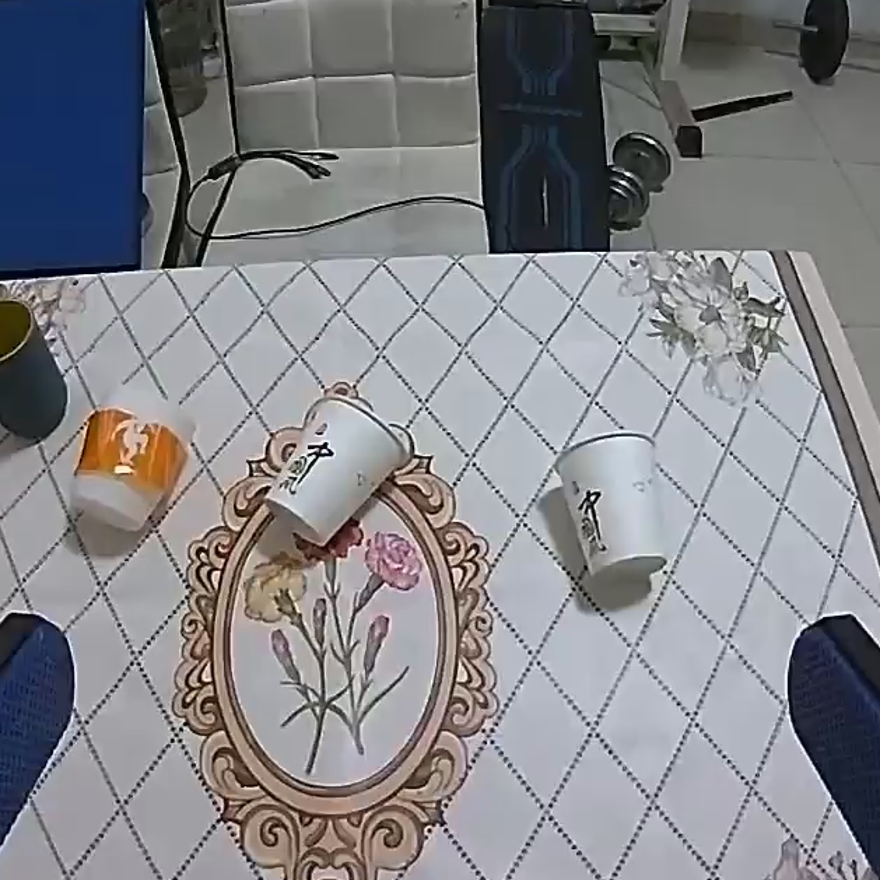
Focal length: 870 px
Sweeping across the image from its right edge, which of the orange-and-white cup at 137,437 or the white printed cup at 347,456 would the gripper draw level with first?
the white printed cup
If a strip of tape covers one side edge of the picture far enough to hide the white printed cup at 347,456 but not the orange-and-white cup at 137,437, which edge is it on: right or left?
right
